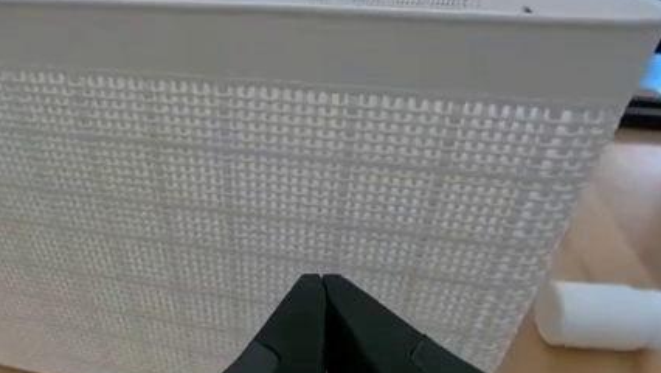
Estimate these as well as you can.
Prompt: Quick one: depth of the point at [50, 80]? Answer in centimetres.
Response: ~16.0 cm

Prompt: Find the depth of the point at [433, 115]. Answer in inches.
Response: ~6.0 in

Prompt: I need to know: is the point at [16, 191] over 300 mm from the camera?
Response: no

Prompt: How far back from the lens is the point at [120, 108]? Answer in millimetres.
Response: ~163 mm

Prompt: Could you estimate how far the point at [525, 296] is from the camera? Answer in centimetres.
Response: ~19.1 cm

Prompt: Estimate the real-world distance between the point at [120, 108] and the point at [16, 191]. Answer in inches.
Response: ~2.7 in

